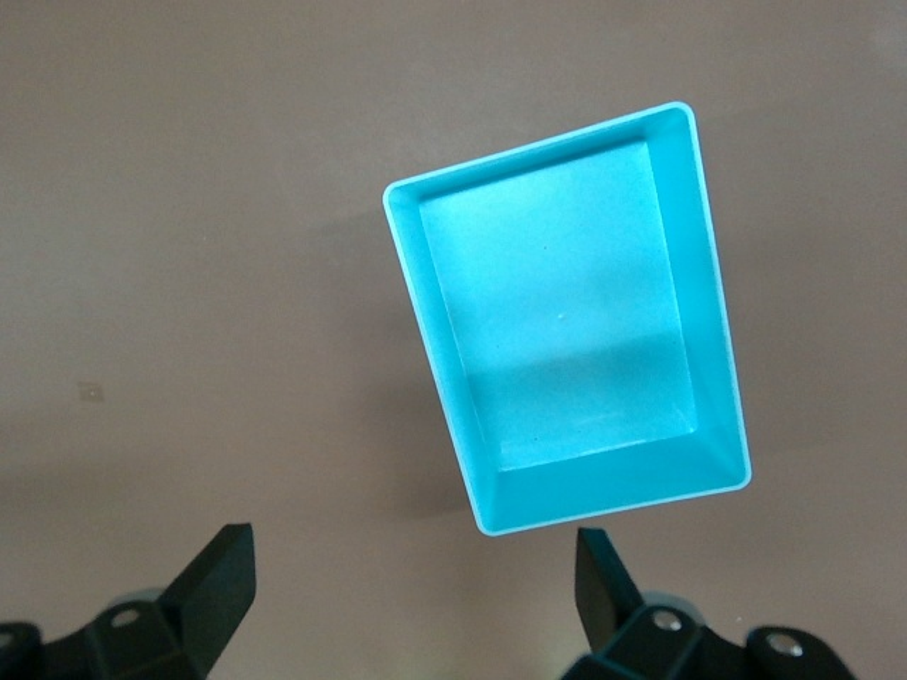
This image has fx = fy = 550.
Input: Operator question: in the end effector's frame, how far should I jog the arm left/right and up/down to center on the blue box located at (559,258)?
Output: 0.112 meters to the right, 0.097 meters up
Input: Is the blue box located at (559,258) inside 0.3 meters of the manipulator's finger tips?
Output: no
